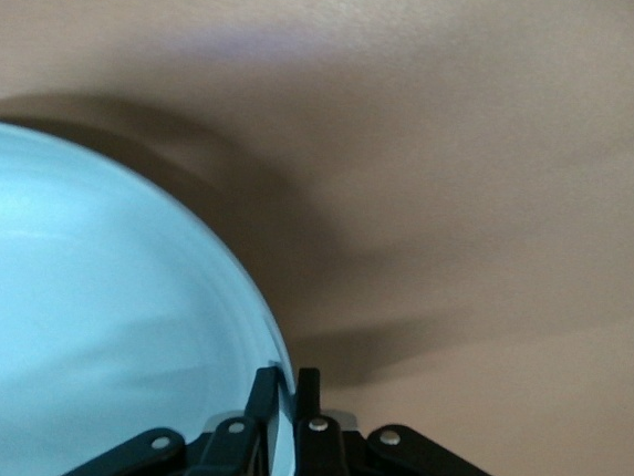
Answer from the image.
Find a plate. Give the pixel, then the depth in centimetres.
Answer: [93, 331], 16.7 cm
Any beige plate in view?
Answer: No.
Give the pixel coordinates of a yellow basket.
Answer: I'd need a view that shows the yellow basket, and this one doesn't.
